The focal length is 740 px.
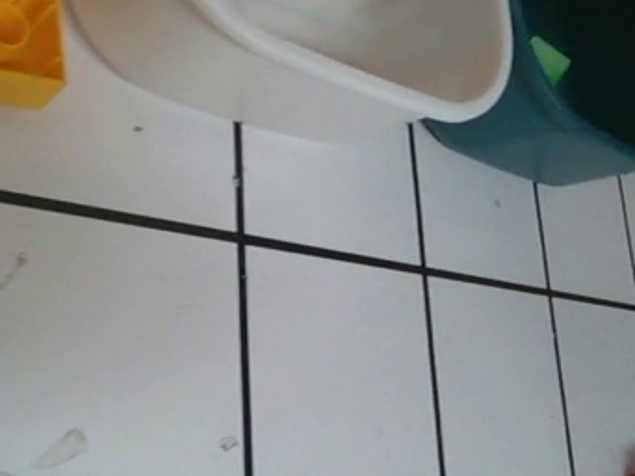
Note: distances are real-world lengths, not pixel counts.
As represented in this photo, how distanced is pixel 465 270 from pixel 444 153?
0.184 ft

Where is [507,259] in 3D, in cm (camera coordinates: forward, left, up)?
(37.2, -9.2, -1.1)

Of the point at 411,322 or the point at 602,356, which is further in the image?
the point at 602,356

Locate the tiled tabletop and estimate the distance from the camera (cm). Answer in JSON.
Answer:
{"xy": [344, 372], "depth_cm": 27.7}

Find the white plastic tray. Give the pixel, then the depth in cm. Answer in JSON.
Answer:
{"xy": [195, 19], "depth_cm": 19.3}

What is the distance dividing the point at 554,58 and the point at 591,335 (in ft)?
0.483

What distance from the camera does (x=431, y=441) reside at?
0.302m

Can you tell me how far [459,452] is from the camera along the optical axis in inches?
12.31

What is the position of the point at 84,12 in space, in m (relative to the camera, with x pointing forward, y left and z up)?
(0.222, 0.072, 0.070)

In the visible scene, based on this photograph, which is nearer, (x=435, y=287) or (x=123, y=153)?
(x=123, y=153)

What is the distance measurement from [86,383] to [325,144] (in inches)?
5.61

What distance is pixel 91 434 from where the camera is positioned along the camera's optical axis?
0.202 meters

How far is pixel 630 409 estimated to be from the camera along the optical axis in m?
0.421

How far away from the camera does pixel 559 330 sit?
390mm

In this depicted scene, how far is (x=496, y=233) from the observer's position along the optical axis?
371mm

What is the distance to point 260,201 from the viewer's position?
0.268m

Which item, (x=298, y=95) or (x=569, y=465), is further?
(x=569, y=465)

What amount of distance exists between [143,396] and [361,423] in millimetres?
94

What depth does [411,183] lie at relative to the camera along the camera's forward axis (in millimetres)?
333
